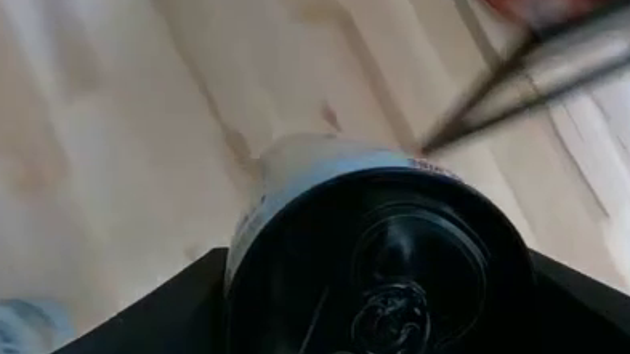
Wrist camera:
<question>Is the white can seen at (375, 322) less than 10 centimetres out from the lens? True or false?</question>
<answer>true</answer>
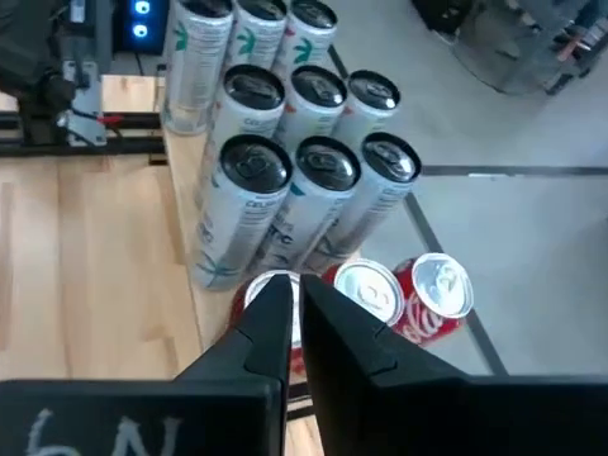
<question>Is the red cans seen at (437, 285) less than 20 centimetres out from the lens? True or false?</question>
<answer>false</answer>
